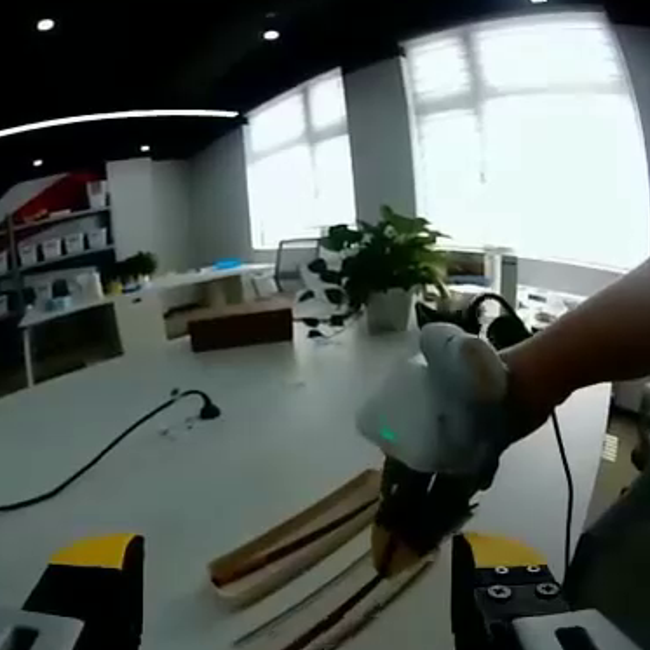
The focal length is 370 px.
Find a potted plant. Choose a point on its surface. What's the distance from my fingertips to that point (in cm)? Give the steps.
Where the fingertips would meet: pixel (301, 512), depth ~ 12.4 cm
Potted plant: pixel (391, 260), depth ~ 101.6 cm
Ahead = object depth - fingertip depth = 101.6 - 12.4 = 89.2 cm
Right of the fingertips ~ 24.0 cm
Down from the fingertips ~ -36.5 cm
Distance = sqrt(ahead**2 + right**2 + down**2) = sqrt(89.2**2 + 24.0**2 + (-36.5)**2) = 99.3 cm
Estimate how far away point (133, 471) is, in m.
0.498
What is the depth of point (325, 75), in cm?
283.1
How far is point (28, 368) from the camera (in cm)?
256.1
